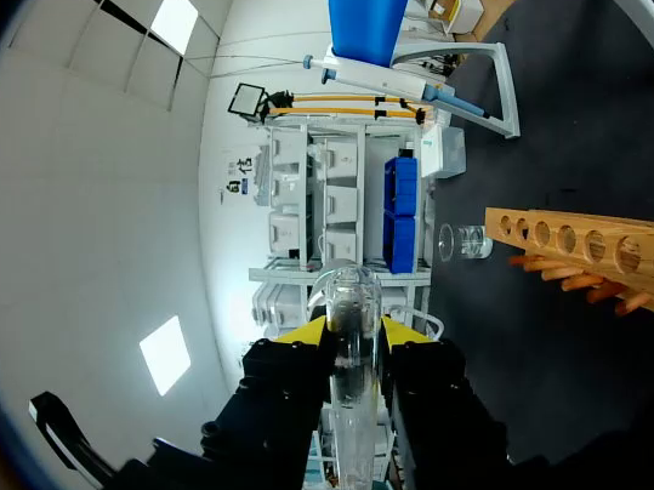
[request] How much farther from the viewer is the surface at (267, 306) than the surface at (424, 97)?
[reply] roughly 1.80 m
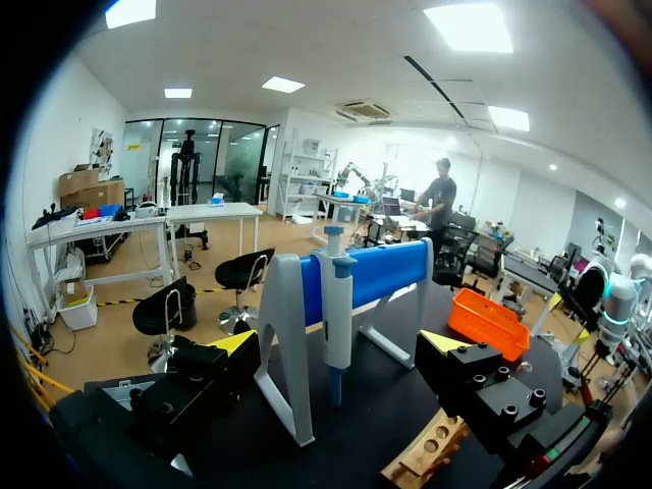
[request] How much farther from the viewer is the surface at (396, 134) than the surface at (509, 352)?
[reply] roughly 4.19 m
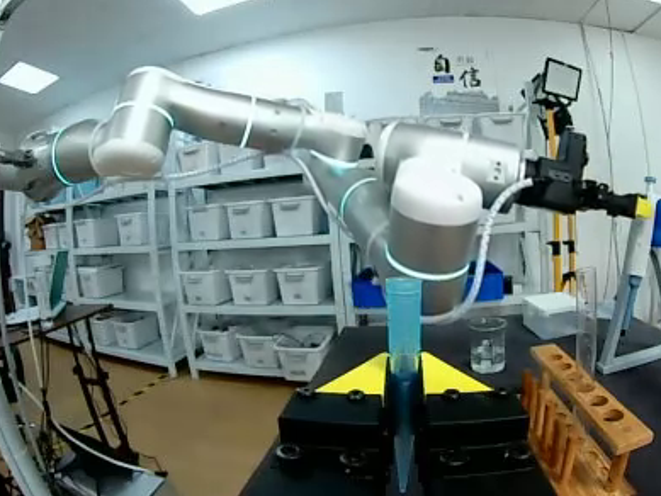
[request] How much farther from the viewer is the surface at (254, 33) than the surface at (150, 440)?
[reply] roughly 1.06 m
